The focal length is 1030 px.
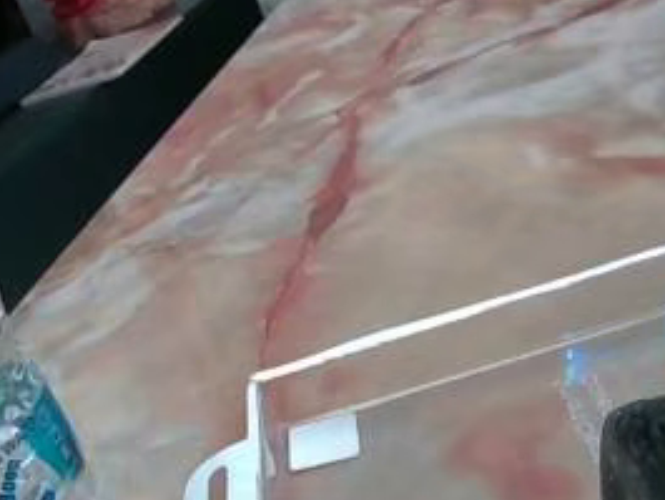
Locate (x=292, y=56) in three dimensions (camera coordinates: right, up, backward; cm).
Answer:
(-2.5, 11.5, -61.6)

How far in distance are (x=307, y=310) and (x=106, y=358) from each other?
0.079 meters

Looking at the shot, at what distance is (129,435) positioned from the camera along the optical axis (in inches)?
11.83

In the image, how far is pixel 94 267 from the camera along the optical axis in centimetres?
43.7

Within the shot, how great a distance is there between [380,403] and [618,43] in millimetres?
243

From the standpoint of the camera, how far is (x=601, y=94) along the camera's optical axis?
1.336 feet

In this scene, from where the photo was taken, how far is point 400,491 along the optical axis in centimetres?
23.6

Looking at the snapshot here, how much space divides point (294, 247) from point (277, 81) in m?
0.223

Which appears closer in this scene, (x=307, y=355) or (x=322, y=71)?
(x=307, y=355)

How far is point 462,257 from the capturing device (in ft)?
1.080

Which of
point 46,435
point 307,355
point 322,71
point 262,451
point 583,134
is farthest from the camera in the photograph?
point 322,71

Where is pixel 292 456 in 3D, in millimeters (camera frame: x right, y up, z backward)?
(-10, -55, -260)

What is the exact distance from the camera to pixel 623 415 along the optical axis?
10.0cm

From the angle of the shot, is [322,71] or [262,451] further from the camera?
[322,71]

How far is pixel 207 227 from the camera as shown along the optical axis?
0.431 m

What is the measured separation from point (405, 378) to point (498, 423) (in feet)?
0.116

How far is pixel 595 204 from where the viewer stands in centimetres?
33.2

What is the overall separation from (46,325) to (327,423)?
175 mm

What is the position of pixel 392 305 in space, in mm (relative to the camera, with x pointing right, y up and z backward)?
(19, -18, -318)

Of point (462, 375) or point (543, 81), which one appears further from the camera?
point (543, 81)

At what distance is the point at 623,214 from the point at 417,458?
11.8 cm

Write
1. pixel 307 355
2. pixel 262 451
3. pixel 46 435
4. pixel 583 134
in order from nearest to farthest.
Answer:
pixel 46 435
pixel 262 451
pixel 307 355
pixel 583 134

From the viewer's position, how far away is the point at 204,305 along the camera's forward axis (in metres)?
0.364
